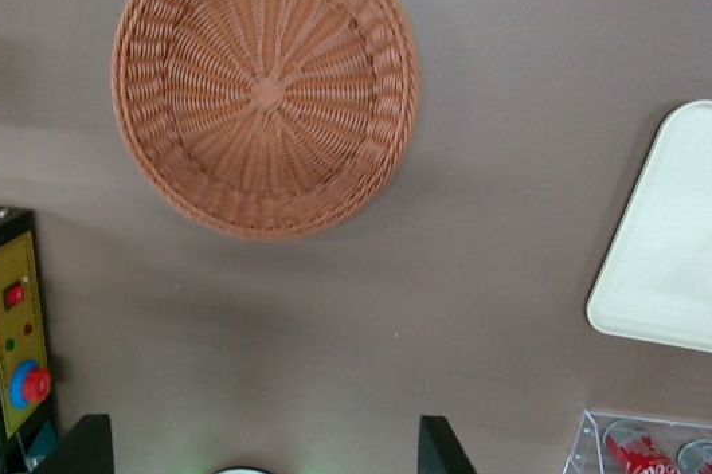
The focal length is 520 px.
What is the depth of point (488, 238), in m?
0.583
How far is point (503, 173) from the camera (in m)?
0.555
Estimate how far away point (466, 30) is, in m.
0.507
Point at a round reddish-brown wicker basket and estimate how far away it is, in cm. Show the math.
Location: (265, 81)
Endpoints: (113, 83), (418, 83)
Span in pixels = 418 - 113 = 305 px
Real span ~ 28.8 cm
Depth = focal length * real span / span in pixels = 520 * 28.8 / 305 = 49.1 cm
